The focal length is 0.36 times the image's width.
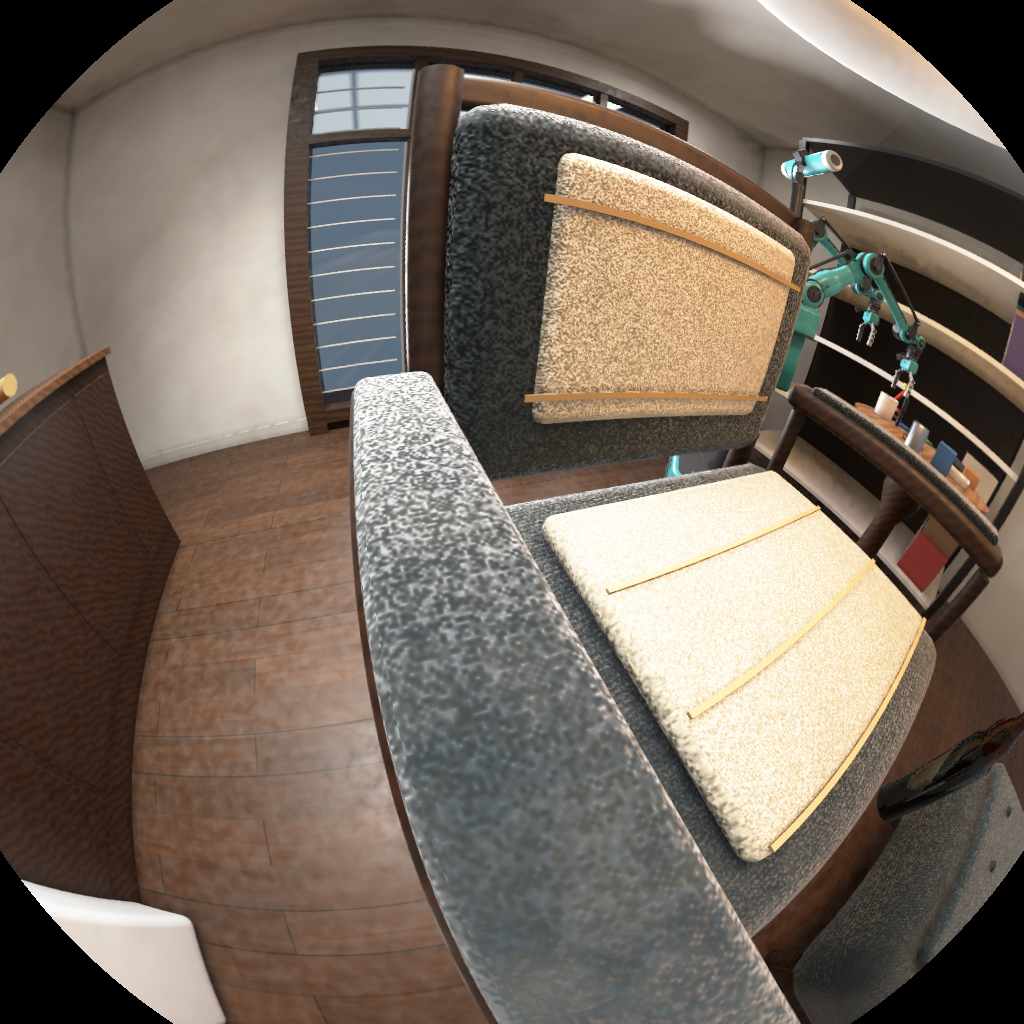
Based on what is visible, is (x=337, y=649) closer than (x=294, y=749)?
No

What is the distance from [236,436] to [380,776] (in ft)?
7.091

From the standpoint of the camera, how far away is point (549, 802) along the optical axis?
10.4cm

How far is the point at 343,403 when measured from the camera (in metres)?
2.046

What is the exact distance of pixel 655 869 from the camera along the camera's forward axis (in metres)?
0.080

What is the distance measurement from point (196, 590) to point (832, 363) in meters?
3.893

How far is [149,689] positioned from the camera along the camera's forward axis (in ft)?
2.346

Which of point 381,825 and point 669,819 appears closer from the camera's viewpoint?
point 669,819

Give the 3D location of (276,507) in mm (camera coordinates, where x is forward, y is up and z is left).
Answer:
(1490, 21, 1101)

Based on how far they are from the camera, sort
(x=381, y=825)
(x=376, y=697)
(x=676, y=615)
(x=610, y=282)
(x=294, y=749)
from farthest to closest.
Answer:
(x=294, y=749)
(x=381, y=825)
(x=610, y=282)
(x=676, y=615)
(x=376, y=697)

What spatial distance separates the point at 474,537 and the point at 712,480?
2.695 ft

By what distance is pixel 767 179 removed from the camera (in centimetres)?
169.6

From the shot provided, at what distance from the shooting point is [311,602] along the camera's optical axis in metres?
1.130

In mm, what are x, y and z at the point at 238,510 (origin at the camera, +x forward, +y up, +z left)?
(1448, 7, 1320)

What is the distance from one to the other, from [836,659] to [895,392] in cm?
246.2

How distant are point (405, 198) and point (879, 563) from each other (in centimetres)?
344.1

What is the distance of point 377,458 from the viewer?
26.6 cm

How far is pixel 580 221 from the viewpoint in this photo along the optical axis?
41.6 cm

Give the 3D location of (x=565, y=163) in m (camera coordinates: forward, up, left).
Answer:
(0.355, 0.493, -0.076)

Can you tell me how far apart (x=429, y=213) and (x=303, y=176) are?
5.517 feet

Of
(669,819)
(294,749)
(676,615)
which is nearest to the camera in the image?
(669,819)

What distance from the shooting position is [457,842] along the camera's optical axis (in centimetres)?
9.0

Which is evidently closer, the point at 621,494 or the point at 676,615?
the point at 676,615
